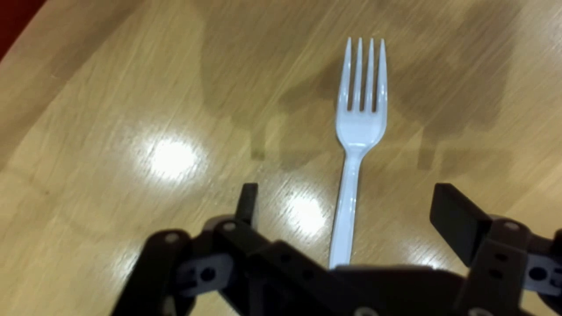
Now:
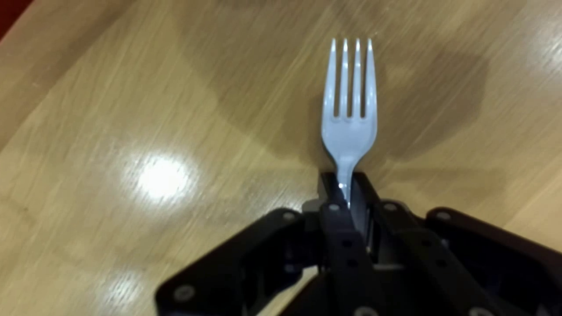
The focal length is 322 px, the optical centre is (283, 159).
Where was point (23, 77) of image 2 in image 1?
[42, 69]
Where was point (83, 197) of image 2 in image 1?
[99, 183]
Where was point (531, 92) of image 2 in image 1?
[529, 91]
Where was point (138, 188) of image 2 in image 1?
[151, 175]
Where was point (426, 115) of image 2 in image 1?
[425, 111]
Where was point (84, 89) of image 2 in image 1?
[99, 82]
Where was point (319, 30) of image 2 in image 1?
[324, 27]
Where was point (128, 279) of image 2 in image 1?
hidden
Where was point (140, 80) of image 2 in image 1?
[152, 74]
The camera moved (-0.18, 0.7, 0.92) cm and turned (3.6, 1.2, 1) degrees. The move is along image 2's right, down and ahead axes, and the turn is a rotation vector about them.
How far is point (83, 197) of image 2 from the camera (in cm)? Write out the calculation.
In image 1: (99, 183)
Lens distortion: small
Without the rotation = (99, 183) rotated by (-3.6, -1.2, -1) degrees = (89, 207)
Parallax in y = 207 − 197 = 10 px
Pixels from centre = 207 − 159 = 48 px
Depth = (focal length × move down − pixels from centre × move ahead) / parallax = (322 × 0.7 − 48 × 0.92) / 10 = (225.4 − 44.16) / 10 = 181.24 / 10 = 18.1 cm
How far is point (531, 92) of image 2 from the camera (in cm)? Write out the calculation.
In image 1: (529, 91)
Lens distortion: small
Without the rotation = (529, 91) rotated by (-3.6, -1.2, -1) degrees = (515, 109)
Parallax in y = 109 − 92 = 17 px
Pixels from centre = 109 − 159 = -50 px
Depth = (focal length × move down − pixels from centre × move ahead) / parallax = (322 × 0.7 − (-50) × 0.92) / 17 = (225.4 − (-46)) / 17 = 271.4 / 17 = 16.0 cm
